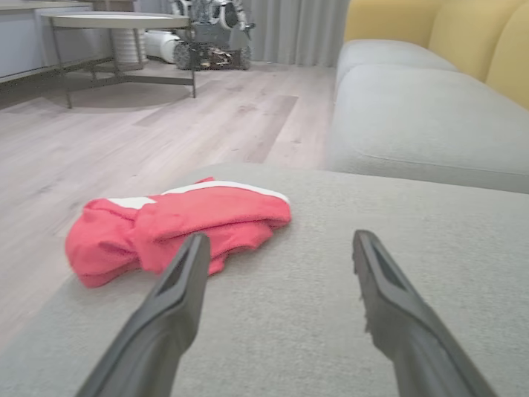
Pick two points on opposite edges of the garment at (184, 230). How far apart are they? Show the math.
True size ≈ 21.2 cm
Opposite edges: (66, 253), (290, 210)
Size in the image = √((290 − 66)² + (253 − 210)²) = 228 px
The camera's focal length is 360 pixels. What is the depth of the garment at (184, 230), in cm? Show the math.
Depth = focal length × true size / size in the image = 360 × 21.2 / 228 = 33.5 cm
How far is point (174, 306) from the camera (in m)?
0.078
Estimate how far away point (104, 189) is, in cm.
122.0
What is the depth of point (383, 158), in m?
0.705
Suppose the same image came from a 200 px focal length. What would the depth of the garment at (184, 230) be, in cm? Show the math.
Depth = focal length × true size / size in the image = 200 × 21.2 / 228 = 18.6 cm
